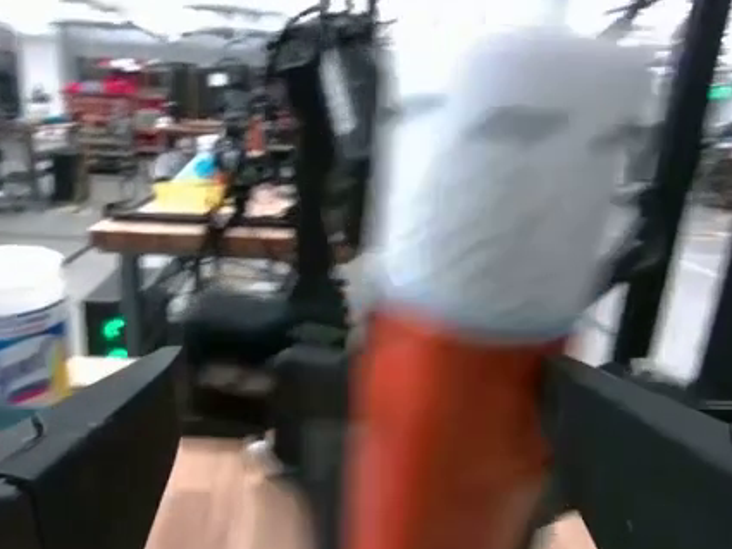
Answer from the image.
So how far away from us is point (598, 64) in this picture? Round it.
about 4 in
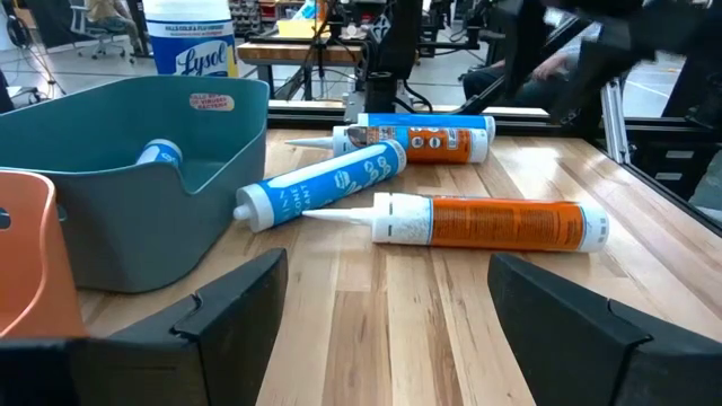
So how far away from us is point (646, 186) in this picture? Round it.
about 19 in
